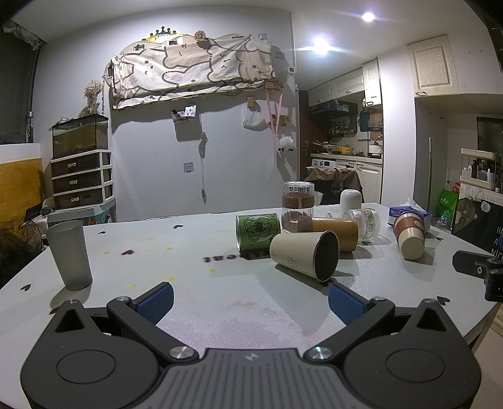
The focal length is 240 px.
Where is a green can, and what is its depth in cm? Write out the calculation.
Position in the image: (257, 231)
Endpoints: (236, 233), (280, 231)
Apparent size = √((280 − 236)² + (233 − 231)²) = 44 px
Real size ≈ 8.6 cm
Distance from the camera = focal length × real size ÷ apparent size = 240 × 8.6 ÷ 44 = 46.9 cm
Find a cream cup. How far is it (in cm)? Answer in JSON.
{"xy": [303, 258], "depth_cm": 34.8}
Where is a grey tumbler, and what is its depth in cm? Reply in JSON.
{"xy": [69, 253], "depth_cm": 30.5}
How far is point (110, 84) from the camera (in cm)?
98.1
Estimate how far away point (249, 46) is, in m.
1.076
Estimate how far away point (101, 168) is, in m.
0.995
